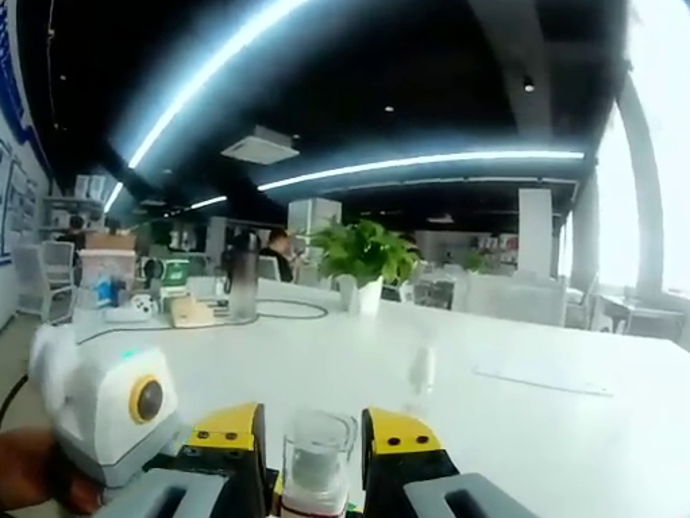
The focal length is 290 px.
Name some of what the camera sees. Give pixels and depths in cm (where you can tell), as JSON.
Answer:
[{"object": "potted plant", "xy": [361, 261], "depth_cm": 88.0}, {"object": "white table", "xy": [581, 439]}]

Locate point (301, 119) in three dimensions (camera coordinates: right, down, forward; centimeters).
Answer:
(-49.8, -171.6, 318.9)

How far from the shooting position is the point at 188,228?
496.7 centimetres

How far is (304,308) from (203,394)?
2.257 feet

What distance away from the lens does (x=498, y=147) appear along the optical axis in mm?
3190

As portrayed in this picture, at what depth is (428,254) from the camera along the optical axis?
5378 mm

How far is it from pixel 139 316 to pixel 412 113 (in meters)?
3.199

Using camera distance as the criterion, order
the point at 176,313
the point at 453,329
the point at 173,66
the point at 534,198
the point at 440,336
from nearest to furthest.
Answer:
the point at 176,313 < the point at 440,336 < the point at 453,329 < the point at 173,66 < the point at 534,198

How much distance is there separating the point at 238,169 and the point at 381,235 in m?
4.322

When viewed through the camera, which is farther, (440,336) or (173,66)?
(173,66)

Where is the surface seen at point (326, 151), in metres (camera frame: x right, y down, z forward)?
(-0.253, -1.559, 3.956)

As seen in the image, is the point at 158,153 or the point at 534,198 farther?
the point at 534,198

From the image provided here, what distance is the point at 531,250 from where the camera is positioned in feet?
13.697

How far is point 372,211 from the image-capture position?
558.5 cm

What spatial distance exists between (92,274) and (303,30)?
2.265m

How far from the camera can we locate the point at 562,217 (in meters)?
4.294

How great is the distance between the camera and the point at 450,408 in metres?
0.330

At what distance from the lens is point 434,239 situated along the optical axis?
17.529 ft
